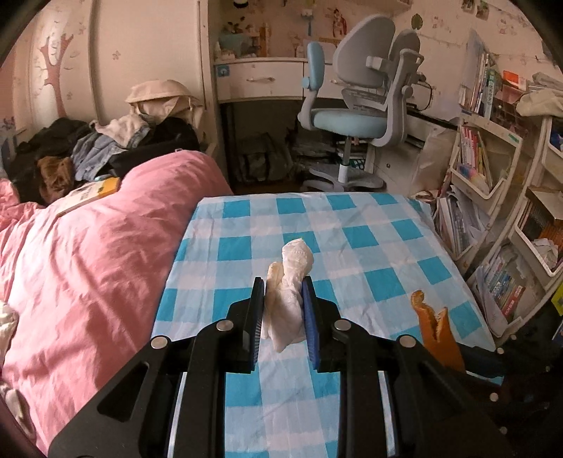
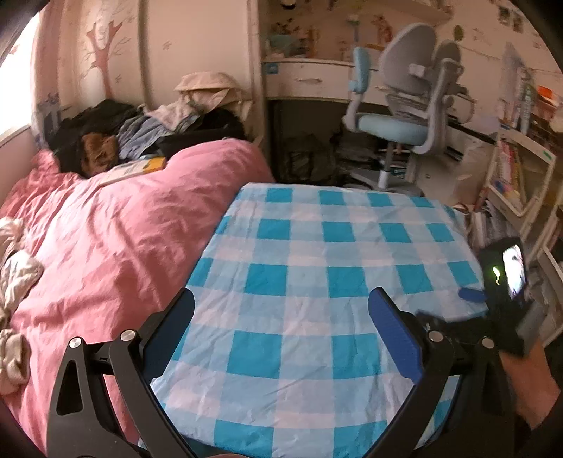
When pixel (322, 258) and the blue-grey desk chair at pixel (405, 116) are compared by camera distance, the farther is the blue-grey desk chair at pixel (405, 116).
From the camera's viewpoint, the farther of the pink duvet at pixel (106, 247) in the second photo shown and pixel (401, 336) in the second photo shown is the pink duvet at pixel (106, 247) in the second photo shown.
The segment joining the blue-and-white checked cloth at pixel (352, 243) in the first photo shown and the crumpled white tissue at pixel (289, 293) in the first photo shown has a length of 28.2 cm.
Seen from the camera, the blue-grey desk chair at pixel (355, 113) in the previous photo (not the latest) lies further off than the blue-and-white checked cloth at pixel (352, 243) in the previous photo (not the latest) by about 30.8 cm.
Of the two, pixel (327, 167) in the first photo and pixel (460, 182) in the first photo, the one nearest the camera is pixel (460, 182) in the first photo.
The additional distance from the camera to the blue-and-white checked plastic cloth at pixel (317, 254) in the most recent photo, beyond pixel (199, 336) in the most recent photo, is 10.9 cm.
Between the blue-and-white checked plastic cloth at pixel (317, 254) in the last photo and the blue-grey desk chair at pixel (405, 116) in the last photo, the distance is 67.3 cm.
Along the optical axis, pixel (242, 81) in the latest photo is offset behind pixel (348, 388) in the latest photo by 66.3 cm.
